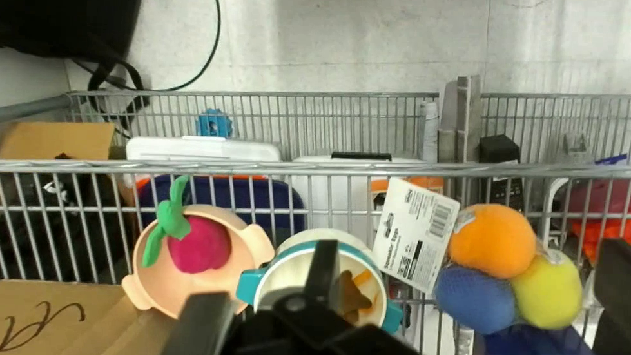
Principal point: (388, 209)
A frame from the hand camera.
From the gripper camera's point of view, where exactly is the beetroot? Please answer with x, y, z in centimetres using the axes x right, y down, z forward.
[-17.0, 3.5, 43.5]
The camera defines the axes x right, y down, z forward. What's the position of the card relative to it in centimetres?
[3.0, 2.2, 46.7]
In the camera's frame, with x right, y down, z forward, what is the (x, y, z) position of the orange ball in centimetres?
[9.9, 3.0, 43.2]
